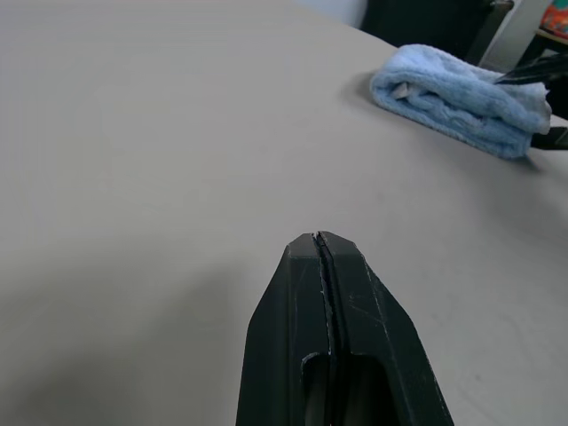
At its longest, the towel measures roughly 16.6 cm.
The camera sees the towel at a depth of 32.9 cm.
